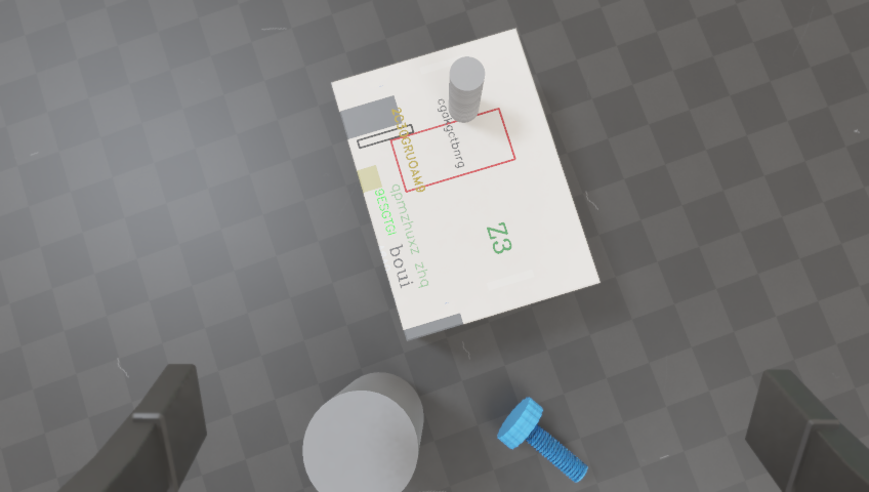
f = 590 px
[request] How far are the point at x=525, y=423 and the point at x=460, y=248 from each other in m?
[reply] 0.07 m
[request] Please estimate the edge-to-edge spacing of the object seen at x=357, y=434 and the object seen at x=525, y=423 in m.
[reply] 0.03 m
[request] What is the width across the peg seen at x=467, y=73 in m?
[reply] 0.01 m
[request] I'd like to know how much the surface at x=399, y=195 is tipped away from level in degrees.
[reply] 0°
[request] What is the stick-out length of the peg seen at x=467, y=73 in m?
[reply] 0.03 m
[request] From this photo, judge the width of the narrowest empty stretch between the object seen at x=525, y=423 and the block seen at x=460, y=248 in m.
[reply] 0.03 m
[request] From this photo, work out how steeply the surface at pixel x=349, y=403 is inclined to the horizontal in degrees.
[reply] 0°
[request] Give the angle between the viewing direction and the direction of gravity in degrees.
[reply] 6°
